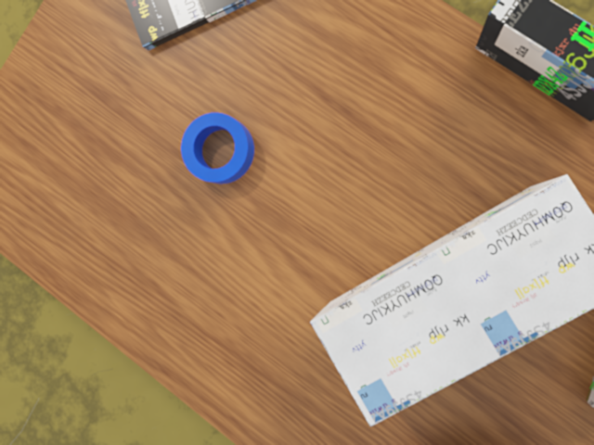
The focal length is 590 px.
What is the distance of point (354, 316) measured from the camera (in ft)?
1.10

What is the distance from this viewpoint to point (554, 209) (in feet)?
1.04

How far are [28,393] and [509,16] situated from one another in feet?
1.49

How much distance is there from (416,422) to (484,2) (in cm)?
30.4

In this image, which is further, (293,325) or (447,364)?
(293,325)

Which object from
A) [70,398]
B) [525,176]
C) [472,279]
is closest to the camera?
[472,279]

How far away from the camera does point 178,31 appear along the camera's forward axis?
17.66 inches

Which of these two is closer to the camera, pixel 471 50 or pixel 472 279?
pixel 472 279

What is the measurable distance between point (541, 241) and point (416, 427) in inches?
7.01

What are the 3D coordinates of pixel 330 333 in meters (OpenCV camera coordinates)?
(0.019, 0.064, 0.337)

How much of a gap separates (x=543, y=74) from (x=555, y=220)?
11.5 centimetres

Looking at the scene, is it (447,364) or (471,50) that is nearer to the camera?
(447,364)

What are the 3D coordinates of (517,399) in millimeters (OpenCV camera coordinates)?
(153, 123, 408)

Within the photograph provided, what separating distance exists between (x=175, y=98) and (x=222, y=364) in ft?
0.68

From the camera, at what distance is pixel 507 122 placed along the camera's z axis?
1.349 ft

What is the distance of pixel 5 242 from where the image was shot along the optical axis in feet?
1.58

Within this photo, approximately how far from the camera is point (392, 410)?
331 mm

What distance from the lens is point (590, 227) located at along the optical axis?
31.3 cm

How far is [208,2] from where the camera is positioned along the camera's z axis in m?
0.44

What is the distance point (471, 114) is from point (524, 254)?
0.443 ft

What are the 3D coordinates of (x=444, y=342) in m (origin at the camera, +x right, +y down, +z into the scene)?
(0.082, 0.067, 0.326)

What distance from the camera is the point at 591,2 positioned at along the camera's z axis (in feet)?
1.33

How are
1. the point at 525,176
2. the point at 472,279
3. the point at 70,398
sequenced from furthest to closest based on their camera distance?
the point at 70,398, the point at 525,176, the point at 472,279
